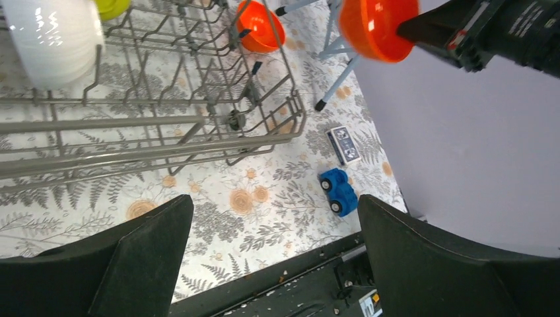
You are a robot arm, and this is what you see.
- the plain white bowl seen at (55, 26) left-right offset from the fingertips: left: 8 in
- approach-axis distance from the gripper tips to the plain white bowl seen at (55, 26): 6 in
